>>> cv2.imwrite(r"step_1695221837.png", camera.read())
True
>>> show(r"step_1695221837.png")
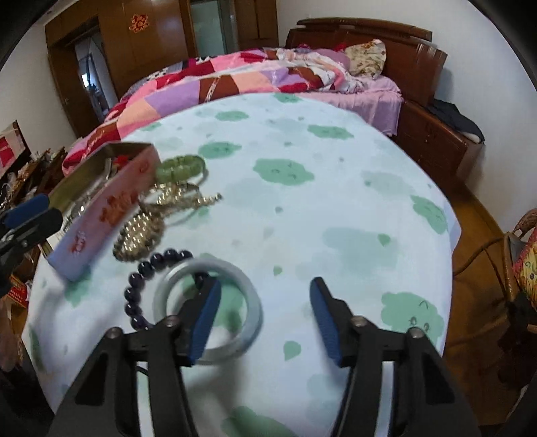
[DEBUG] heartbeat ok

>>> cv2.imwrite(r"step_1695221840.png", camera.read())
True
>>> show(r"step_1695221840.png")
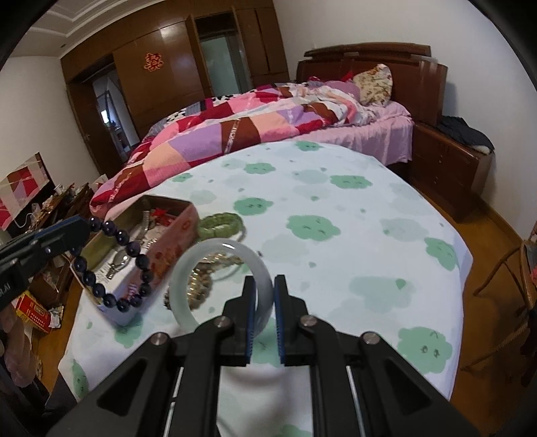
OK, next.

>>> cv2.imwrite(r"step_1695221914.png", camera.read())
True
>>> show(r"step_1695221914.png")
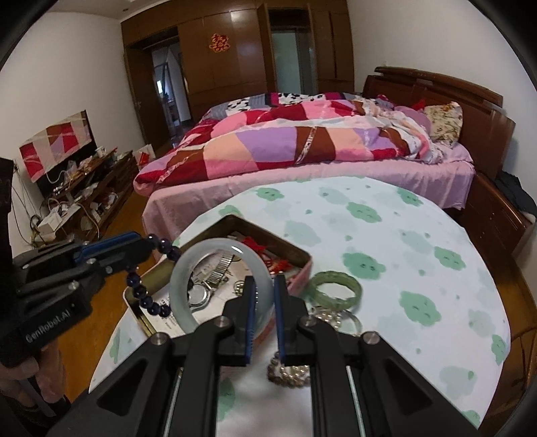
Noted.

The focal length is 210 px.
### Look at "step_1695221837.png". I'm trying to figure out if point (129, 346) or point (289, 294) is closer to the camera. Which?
Point (129, 346).

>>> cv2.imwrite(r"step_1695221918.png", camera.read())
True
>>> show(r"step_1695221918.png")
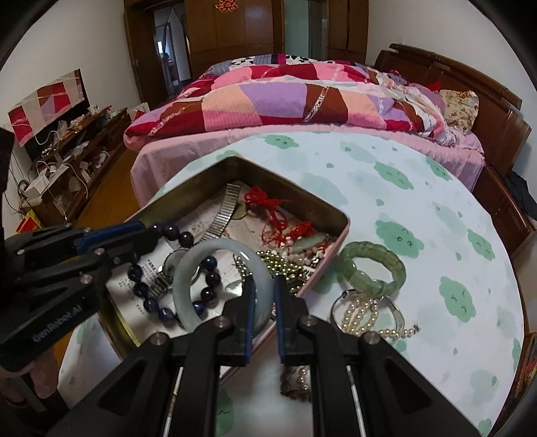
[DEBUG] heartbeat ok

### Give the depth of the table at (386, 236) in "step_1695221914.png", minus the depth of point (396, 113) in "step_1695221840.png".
-70.9 cm.

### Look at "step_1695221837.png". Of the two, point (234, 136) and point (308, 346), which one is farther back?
Point (234, 136).

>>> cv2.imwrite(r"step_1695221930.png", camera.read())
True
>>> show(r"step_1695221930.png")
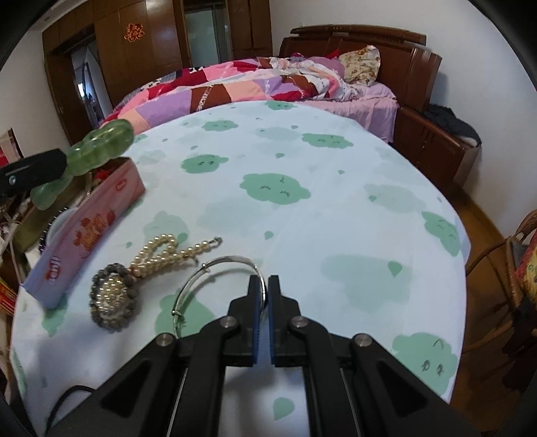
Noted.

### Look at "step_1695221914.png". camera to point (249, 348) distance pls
6.8 cm.

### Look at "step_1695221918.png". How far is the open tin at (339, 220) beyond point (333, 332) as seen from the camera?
10.1 cm.

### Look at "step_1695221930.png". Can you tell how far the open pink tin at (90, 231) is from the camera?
16.0 cm.

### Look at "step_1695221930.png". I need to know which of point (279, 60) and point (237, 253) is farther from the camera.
Point (279, 60).

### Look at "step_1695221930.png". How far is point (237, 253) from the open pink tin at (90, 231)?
16.3 cm.

